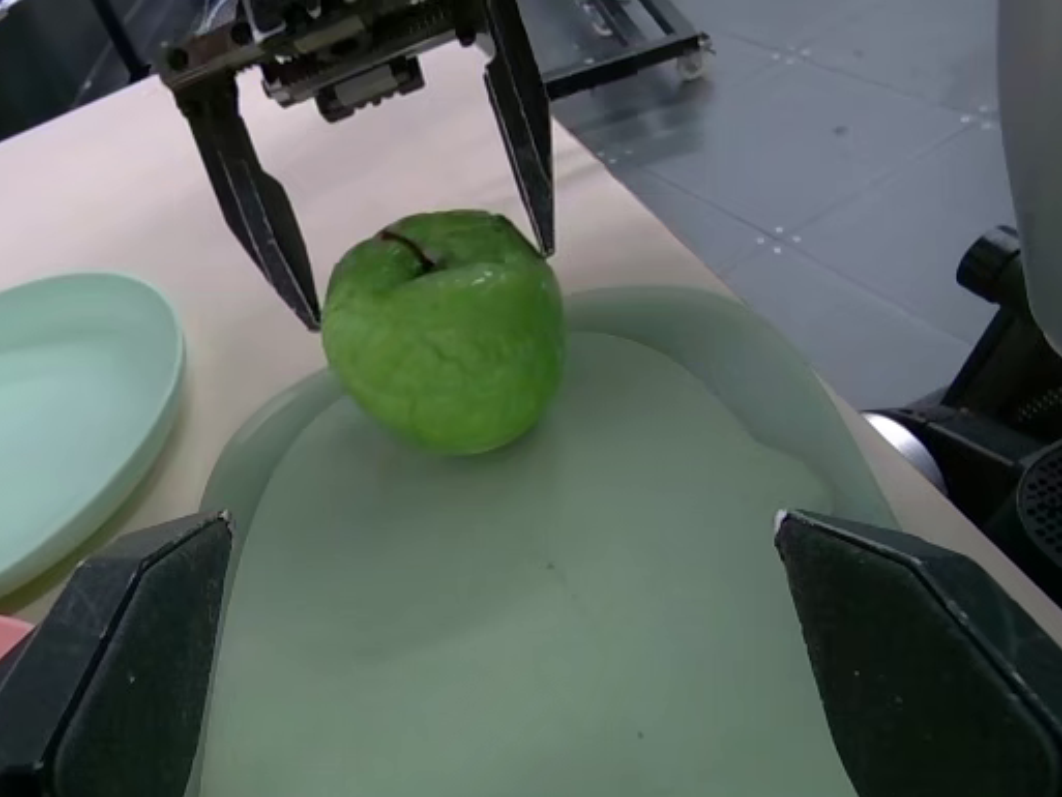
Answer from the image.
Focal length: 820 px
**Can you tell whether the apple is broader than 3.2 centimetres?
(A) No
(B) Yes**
B

